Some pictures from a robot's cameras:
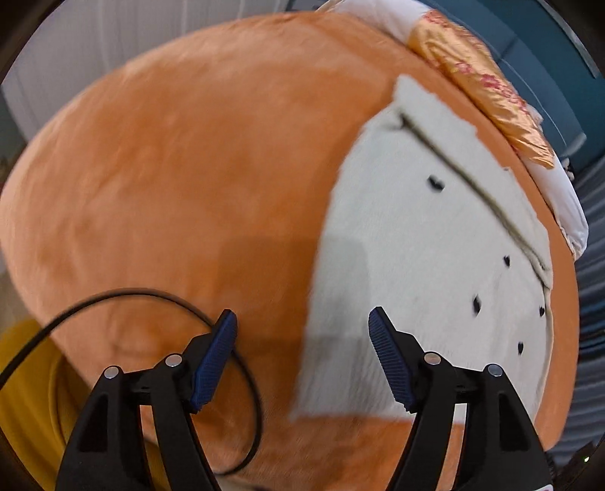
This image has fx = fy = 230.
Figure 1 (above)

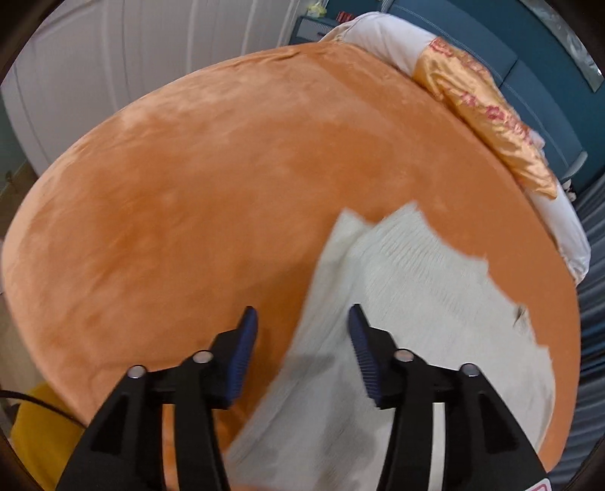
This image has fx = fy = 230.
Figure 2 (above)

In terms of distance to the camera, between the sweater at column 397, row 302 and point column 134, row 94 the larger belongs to point column 134, row 94.
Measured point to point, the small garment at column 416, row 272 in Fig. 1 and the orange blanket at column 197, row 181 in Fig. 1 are 0.173 meters apart.
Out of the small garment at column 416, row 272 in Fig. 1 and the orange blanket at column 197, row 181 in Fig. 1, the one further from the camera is the small garment.
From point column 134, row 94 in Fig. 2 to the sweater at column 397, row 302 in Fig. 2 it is 1.077 meters.
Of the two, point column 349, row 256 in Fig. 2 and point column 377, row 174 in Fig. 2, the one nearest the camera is point column 349, row 256 in Fig. 2.
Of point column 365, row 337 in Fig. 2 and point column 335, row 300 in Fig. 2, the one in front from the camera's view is point column 365, row 337 in Fig. 2.
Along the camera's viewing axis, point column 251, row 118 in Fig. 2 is 0.235 meters out.
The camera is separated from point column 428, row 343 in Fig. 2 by 0.167 meters.
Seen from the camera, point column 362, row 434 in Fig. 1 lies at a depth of 0.122 meters.
